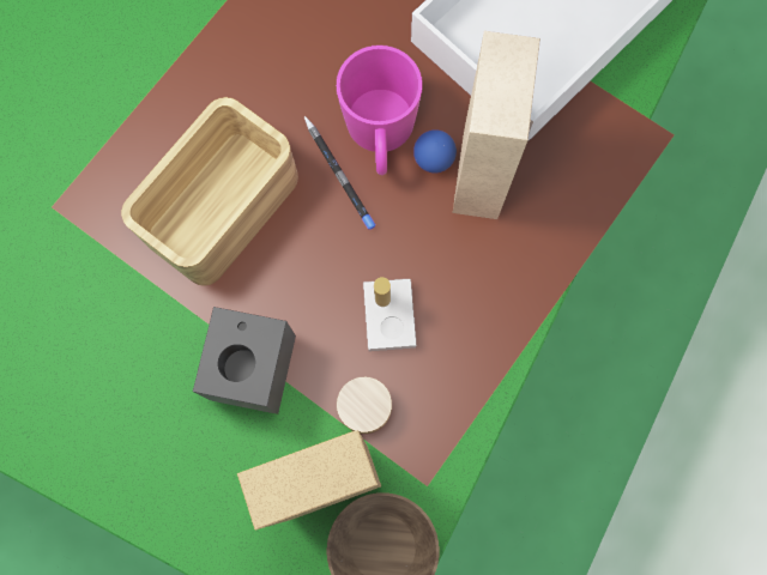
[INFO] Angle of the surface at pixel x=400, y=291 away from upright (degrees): 90
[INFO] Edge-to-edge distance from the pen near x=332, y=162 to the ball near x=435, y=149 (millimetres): 63
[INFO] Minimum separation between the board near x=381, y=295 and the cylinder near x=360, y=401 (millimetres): 27
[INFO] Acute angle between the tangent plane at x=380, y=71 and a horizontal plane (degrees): 86
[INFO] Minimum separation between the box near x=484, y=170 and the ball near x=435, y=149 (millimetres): 5
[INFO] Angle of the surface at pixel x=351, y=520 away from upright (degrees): 29
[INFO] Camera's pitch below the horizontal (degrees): 77
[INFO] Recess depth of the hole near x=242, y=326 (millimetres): 5
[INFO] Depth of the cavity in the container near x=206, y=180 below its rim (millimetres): 66
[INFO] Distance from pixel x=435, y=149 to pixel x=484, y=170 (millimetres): 103
